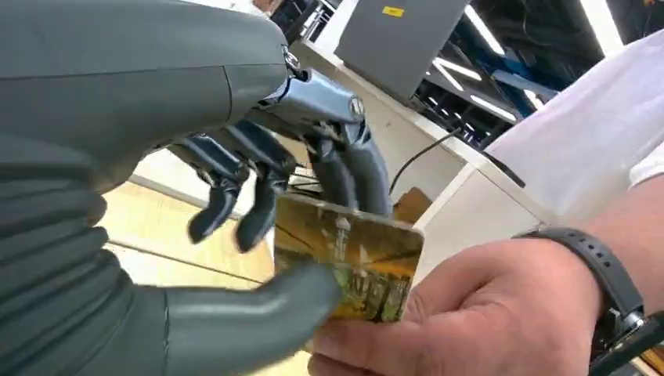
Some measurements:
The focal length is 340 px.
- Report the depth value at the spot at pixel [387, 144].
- ~27.9 in
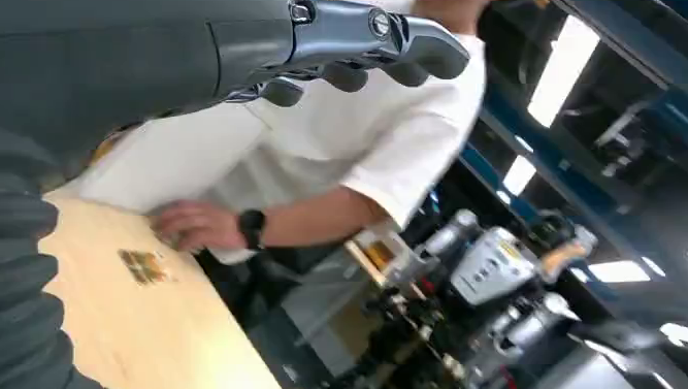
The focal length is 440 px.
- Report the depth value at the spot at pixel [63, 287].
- ~16.9 in
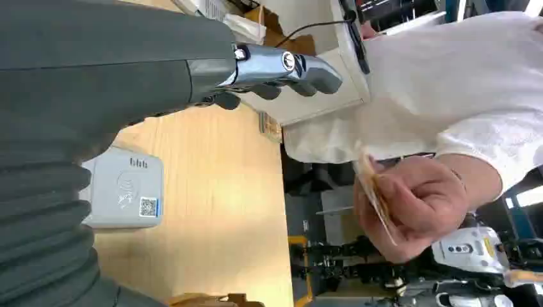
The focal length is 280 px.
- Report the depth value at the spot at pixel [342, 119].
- ~26.6 in
